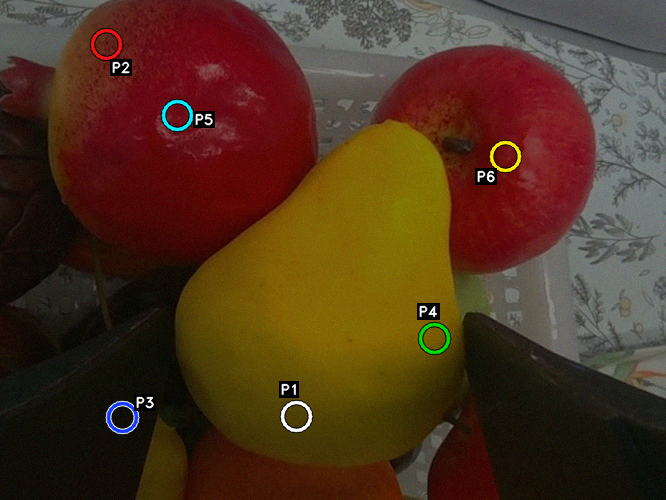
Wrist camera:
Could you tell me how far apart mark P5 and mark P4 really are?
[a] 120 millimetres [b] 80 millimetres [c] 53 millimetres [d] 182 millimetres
b
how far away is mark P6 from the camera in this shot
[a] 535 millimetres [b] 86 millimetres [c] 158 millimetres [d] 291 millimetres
c
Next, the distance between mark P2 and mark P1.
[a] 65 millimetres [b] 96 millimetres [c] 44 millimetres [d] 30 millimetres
b
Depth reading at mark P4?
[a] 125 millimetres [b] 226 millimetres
a
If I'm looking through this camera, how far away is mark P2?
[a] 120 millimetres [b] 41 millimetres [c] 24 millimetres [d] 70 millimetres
a
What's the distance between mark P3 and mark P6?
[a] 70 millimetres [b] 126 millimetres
b
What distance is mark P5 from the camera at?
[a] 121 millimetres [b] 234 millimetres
a
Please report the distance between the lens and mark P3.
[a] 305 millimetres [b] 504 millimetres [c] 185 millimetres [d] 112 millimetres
d
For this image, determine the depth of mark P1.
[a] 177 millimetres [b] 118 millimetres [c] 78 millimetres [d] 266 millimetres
b
